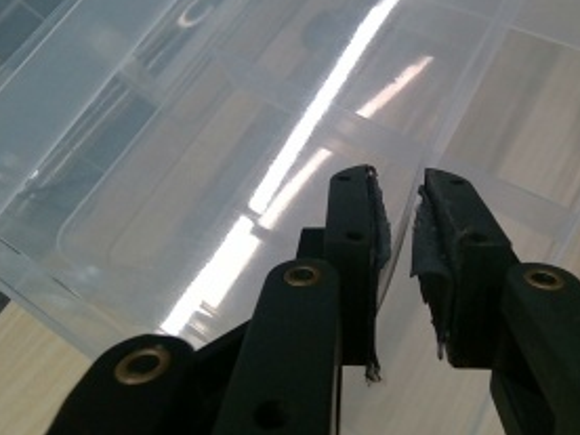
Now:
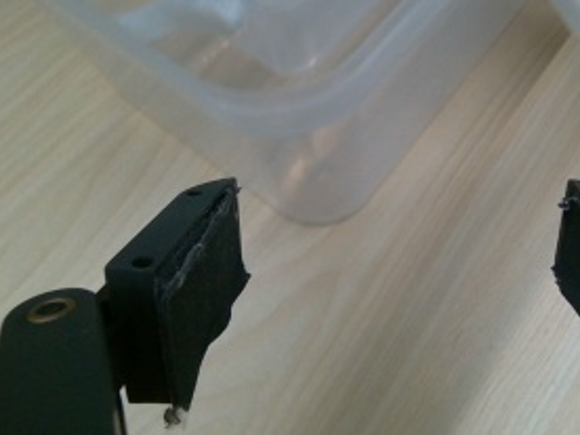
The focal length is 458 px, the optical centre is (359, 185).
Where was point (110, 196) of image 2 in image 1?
out of view
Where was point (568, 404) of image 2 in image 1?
out of view
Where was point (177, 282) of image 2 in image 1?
on the gripper
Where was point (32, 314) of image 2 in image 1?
on the gripper
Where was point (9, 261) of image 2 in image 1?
out of view
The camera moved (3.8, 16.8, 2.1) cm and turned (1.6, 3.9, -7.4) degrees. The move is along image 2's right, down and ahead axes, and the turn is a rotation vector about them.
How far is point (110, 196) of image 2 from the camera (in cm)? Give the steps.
In image 1: out of view, so can't triangulate
Depth by eye: about 22.8 cm
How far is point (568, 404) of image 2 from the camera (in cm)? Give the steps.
In image 1: out of view, so can't triangulate
Depth by eye: about 17.7 cm
